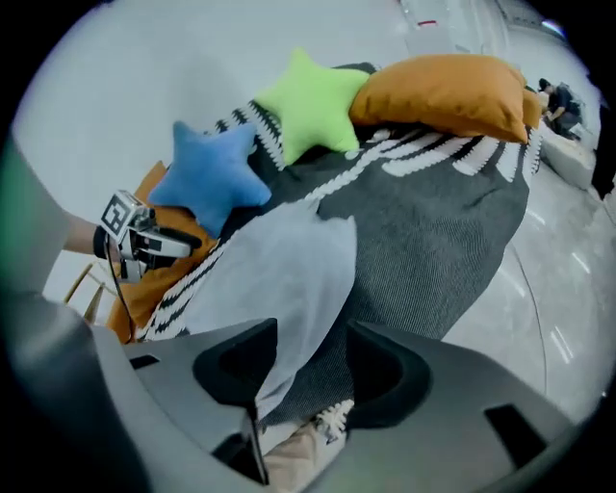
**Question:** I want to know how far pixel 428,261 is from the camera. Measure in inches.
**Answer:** 5.5 inches.

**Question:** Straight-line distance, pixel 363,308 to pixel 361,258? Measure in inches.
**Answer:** 2.4 inches.

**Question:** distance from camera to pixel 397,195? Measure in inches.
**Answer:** 7.4 inches.

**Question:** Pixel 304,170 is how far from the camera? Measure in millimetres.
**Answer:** 380 millimetres.

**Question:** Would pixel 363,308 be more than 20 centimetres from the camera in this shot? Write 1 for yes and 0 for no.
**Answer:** 0

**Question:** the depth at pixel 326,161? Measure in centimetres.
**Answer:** 36.1 centimetres.

